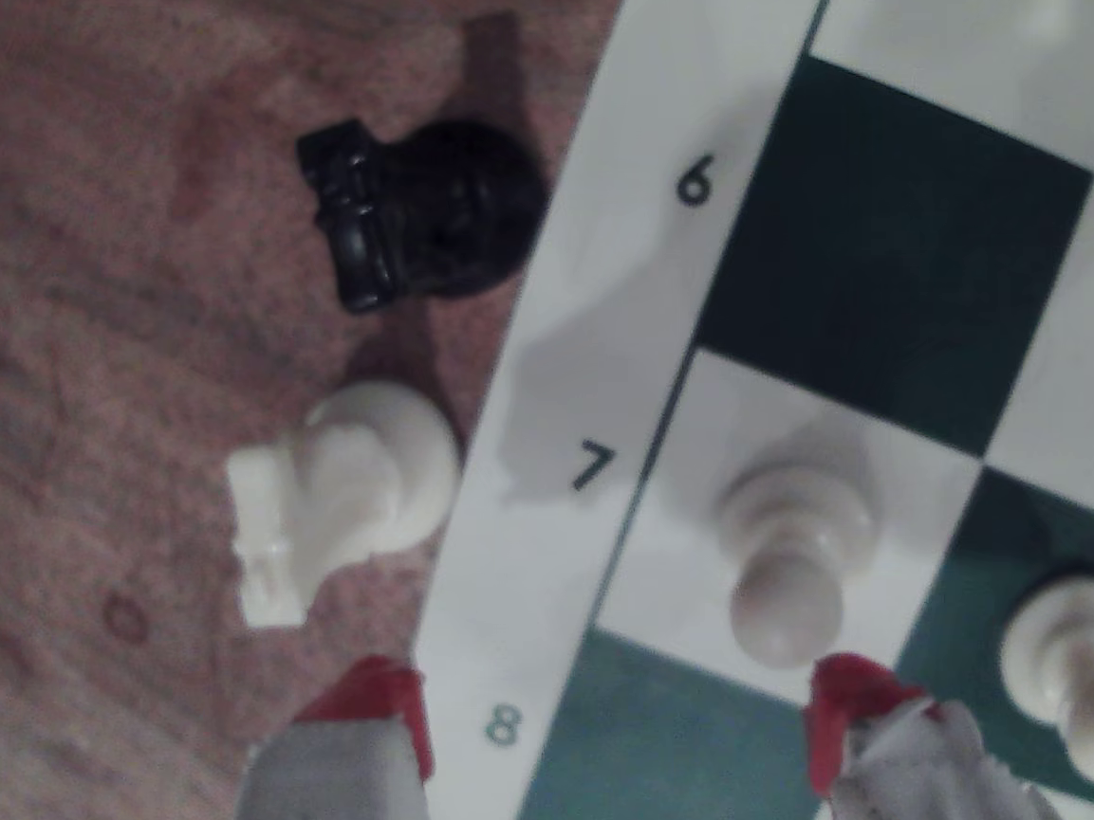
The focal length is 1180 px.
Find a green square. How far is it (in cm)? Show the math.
Position in the image: (908, 216)
Opposite edges: (747, 197), (1040, 313)
Apparent span = √((1040 - 747)² + (313 - 197)²) = 315 px
Physical span ≈ 3.7 cm
Distance from the camera = focal length × physical span / apparent span = 1180 × 3.7 / 315 = 13.9 cm
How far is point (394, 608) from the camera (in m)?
0.150
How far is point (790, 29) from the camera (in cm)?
12.7
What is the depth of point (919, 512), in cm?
13.9
